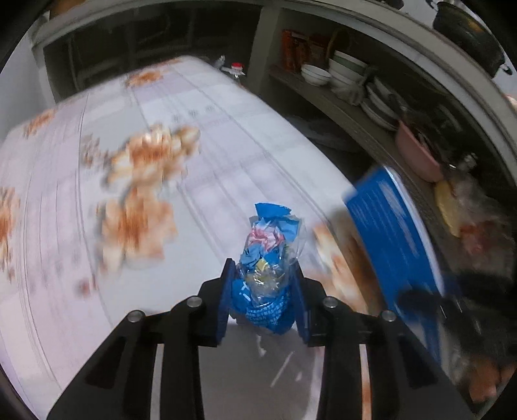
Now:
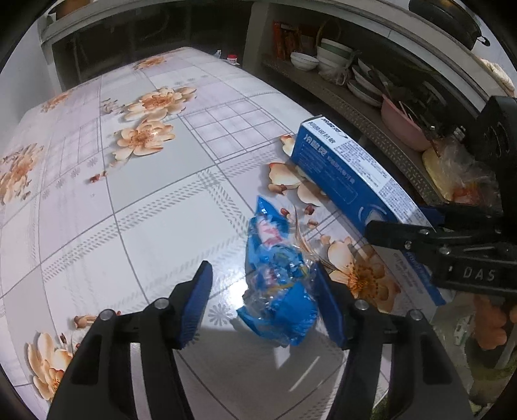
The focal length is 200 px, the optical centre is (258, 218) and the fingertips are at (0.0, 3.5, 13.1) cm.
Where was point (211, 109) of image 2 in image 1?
[222, 176]
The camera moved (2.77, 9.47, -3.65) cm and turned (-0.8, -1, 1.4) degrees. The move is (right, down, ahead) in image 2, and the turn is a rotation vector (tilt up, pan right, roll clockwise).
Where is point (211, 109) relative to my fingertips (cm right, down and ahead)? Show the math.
In image 1: (222, 176)
Lens distortion: too large to triangulate
Estimated depth ≈ 21.6 cm
Right of the camera ≈ -5.9 cm
Down from the camera ≈ -13.6 cm
From the fingertips = (right, down, depth) − fingertips = (-5.9, -13.6, 21.6) − (0.0, 3.5, 13.1) = (-5.9, -17.1, 8.5) cm
Between the fingers? no
